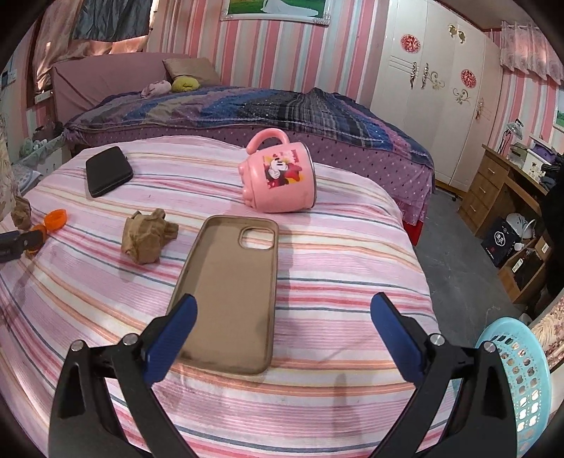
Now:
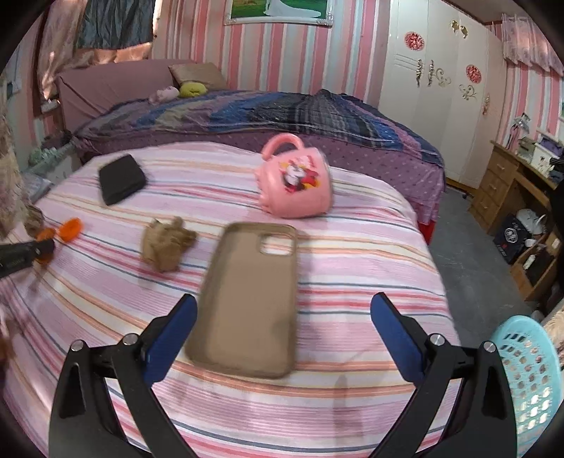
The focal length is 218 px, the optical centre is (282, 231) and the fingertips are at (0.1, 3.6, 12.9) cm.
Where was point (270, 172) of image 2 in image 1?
[253, 165]
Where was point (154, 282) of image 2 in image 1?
[134, 274]
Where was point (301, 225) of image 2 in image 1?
[283, 220]
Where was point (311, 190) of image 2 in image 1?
[293, 184]
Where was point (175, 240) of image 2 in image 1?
[155, 232]
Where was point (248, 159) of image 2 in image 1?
[234, 153]
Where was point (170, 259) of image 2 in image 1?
[151, 251]
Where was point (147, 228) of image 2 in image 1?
[129, 220]
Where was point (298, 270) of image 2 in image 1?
[278, 265]
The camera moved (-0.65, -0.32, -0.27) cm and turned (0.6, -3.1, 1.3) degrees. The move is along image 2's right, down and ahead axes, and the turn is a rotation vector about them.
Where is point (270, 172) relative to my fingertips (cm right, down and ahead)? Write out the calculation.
Same point in image 1: (253, 165)
Lens distortion: small
Without the rotation = (253, 165) rotated by (-0.6, 3.1, -1.3) degrees = (264, 168)
Parallax in x = 264 - 270 = -6 px, too small to triangulate
Depth by eye ≈ 21.8 cm
Right of the camera ≈ -1.3 cm
Down from the camera ≈ -6.1 cm
From the fingertips = (right, down, depth) - fingertips = (-1.3, -6.1, 21.8) - (0.1, 3.6, 12.9) = (-1.4, -9.7, 8.9) cm
Would the fingertips close on that exact spot? no
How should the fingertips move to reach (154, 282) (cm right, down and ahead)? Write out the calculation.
Same point in image 1: (134, 274)
Lens distortion: too large to triangulate
Depth by eye ≈ 16.2 cm
Right of the camera ≈ -11.1 cm
Down from the camera ≈ 4.5 cm
From the fingertips = (right, down, depth) - fingertips = (-11.1, 4.5, 16.2) - (0.1, 3.6, 12.9) = (-11.2, 0.9, 3.3) cm
Would the fingertips close on that exact spot? no
